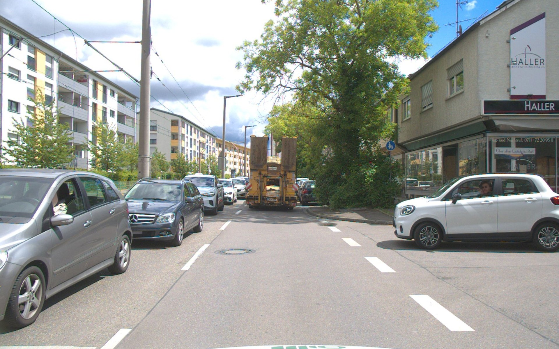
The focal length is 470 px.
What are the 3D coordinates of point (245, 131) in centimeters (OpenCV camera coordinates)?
(-642, -630, 7818)

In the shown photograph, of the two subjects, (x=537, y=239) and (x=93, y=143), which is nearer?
(x=537, y=239)

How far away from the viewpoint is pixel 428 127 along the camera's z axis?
2249 cm

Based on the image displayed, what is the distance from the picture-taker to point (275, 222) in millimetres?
17354

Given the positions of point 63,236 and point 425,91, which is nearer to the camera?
point 63,236

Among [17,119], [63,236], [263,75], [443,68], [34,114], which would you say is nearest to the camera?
[63,236]

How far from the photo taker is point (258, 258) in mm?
9218

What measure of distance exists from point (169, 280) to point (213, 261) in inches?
71.9

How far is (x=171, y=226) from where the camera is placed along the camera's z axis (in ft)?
33.6

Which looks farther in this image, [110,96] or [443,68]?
[110,96]

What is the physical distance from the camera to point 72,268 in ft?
18.8

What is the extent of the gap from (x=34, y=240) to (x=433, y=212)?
25.6ft

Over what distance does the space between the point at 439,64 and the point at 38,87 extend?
38965 mm

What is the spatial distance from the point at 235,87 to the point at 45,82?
29.0 metres

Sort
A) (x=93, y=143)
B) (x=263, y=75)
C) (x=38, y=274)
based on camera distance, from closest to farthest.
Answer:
(x=38, y=274) < (x=263, y=75) < (x=93, y=143)

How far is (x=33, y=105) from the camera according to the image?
44.3 metres

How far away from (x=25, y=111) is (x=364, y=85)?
34739mm

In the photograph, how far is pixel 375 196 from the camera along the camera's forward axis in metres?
20.6

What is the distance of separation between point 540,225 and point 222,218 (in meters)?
11.7

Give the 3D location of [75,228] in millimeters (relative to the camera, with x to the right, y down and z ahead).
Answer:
(-2657, 691, 5988)

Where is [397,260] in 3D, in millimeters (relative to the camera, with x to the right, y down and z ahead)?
(2156, 1618, 8955)

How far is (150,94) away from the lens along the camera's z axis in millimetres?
20568

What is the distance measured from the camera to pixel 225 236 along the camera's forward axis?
12.9 metres
